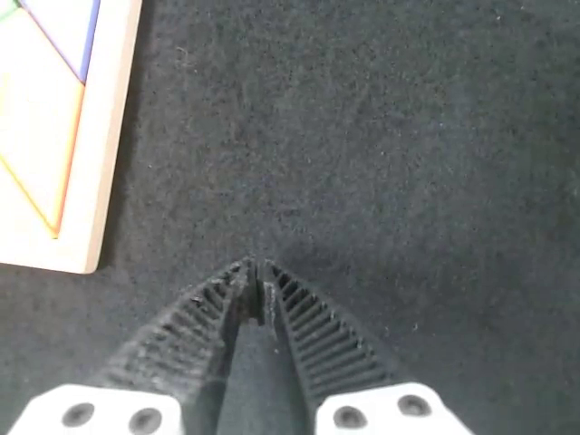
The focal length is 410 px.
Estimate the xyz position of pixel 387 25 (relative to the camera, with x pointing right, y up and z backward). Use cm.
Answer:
(3.7, 6.7, -14.9)

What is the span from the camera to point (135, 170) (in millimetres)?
152

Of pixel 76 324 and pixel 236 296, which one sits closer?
pixel 236 296

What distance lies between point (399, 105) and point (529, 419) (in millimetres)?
118

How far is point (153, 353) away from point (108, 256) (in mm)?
74

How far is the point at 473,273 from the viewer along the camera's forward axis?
145mm

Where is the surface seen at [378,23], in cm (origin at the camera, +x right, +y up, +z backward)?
(3.4, 6.8, -14.9)

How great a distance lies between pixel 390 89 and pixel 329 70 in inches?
0.90

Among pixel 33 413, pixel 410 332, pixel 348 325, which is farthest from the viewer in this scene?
pixel 410 332

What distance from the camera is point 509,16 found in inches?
5.75

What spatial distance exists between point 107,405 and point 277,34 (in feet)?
0.426

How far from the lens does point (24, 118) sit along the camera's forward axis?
0.475ft

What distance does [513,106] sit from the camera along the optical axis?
146 mm

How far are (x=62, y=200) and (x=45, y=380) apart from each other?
67 millimetres

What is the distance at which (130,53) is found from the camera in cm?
14.9

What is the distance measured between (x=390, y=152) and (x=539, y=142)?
51 millimetres

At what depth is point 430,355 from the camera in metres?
0.145

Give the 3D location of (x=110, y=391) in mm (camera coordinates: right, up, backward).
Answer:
(-32, -33, -77)

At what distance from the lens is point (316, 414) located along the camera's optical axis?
74mm

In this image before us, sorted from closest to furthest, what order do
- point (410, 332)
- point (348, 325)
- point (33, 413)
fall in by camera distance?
point (33, 413) < point (348, 325) < point (410, 332)

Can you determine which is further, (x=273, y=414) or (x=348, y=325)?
(x=273, y=414)

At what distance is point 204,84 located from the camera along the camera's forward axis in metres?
0.153
